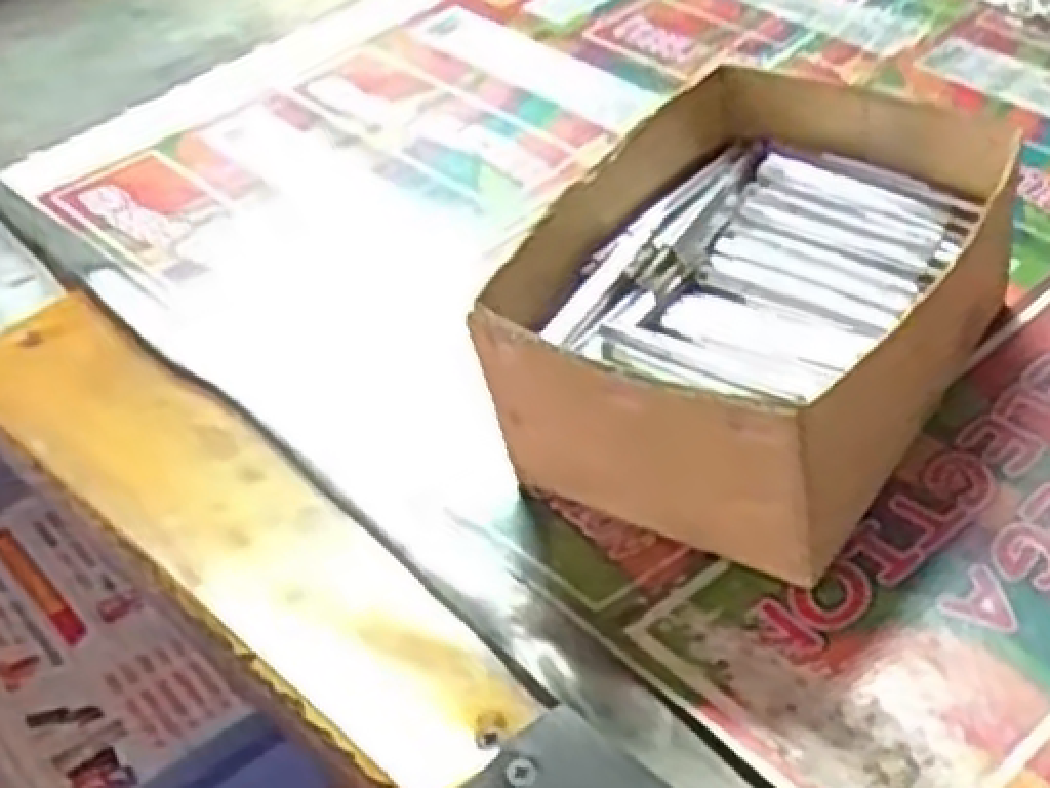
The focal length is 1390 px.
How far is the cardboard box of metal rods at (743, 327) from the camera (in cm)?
43.9
